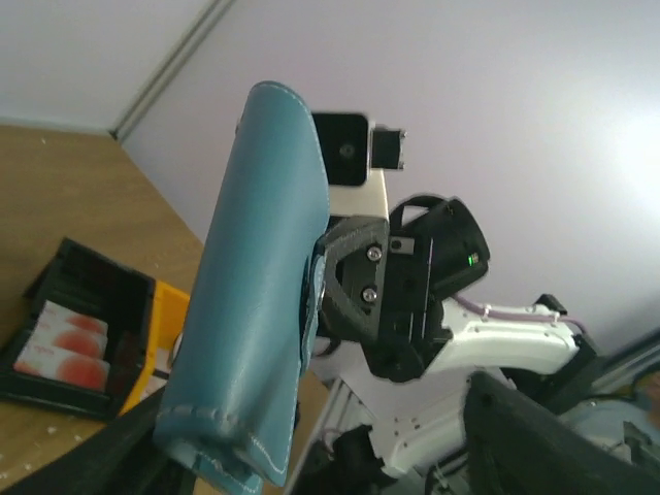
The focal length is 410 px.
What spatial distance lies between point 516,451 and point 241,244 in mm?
65

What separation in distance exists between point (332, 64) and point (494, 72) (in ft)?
0.94

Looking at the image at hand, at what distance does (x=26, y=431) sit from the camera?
384 mm

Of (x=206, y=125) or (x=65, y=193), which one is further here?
(x=206, y=125)

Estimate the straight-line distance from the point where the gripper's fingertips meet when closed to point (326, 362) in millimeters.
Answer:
816

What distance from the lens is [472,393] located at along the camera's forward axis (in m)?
0.09

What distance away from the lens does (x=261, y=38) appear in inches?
30.47

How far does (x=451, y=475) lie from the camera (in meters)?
0.79

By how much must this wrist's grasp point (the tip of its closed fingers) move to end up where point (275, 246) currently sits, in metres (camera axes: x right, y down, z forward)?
(-0.013, -0.035, -0.003)

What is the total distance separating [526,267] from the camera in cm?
74.8

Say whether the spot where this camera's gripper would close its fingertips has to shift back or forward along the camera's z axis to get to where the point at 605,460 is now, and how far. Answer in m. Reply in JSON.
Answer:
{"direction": "back", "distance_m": 0.040}

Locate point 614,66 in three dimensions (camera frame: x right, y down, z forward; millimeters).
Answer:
(467, -303, 655)

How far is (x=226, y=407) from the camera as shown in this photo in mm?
70

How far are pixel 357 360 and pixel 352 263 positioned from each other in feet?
2.31

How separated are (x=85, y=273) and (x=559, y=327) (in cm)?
55.5

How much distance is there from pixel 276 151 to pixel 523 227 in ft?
2.40

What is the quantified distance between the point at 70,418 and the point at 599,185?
2.759ft

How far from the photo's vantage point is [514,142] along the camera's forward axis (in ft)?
2.33

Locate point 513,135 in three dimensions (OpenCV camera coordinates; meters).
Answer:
(0.324, -0.205, 0.707)

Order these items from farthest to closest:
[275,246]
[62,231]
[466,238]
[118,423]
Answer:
[62,231], [466,238], [275,246], [118,423]

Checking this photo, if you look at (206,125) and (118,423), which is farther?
(206,125)

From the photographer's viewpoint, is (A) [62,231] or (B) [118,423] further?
(A) [62,231]

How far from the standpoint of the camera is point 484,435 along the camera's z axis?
3.25 inches

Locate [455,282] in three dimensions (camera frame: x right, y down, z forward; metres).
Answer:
(0.097, 0.023, 0.308)

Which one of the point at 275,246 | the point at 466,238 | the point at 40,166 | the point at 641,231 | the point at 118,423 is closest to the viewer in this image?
the point at 118,423

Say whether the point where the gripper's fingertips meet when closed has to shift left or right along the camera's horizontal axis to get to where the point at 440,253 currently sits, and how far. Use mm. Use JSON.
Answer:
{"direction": "right", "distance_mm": 81}

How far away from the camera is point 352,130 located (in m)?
0.22
